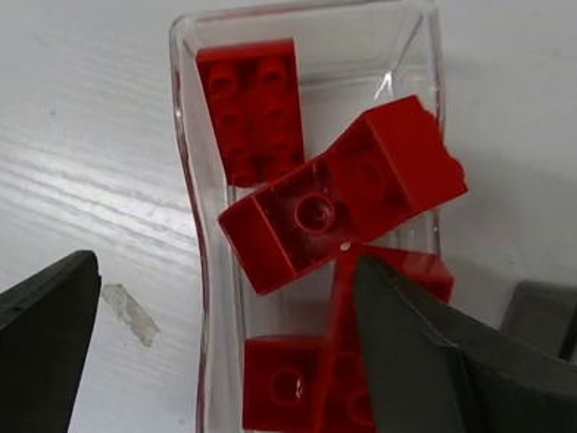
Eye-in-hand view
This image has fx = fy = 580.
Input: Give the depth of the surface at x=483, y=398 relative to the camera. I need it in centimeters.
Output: 7.1 cm.
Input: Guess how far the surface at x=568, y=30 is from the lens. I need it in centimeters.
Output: 22.9 cm.
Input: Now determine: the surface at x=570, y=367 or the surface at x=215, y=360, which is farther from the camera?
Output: The surface at x=215, y=360.
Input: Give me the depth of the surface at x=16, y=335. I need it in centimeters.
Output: 9.6 cm.
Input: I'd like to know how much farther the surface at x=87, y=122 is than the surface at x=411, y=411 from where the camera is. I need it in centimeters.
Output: 13.8 cm.
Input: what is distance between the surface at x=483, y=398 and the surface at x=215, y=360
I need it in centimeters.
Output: 17.3 cm.
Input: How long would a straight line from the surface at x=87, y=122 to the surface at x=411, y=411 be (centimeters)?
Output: 18.8 cm.
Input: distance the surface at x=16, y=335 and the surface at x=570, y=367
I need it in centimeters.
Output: 8.6 cm.
